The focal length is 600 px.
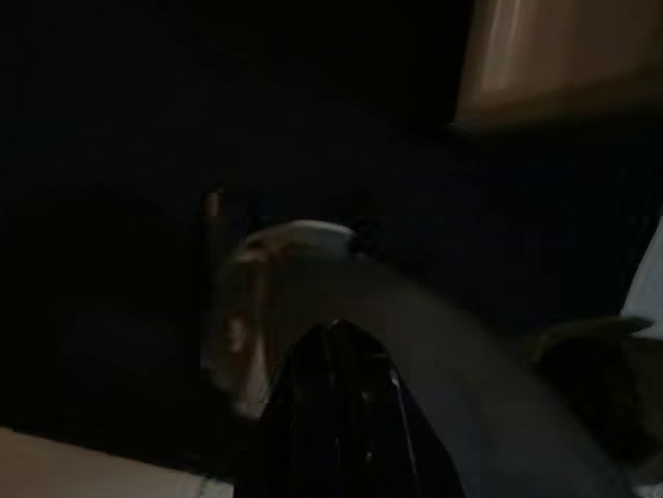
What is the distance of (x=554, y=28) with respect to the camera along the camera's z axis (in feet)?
1.630

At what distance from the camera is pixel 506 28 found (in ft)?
1.819

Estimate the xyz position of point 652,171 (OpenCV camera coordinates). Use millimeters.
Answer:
(421, -101, 796)

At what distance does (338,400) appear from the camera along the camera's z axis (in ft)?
0.273

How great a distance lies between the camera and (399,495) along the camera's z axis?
6.9 centimetres

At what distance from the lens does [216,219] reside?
58.6 cm

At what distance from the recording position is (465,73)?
0.609 meters

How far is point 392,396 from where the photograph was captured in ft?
0.275

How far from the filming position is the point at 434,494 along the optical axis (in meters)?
0.070

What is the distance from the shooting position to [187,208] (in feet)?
1.914
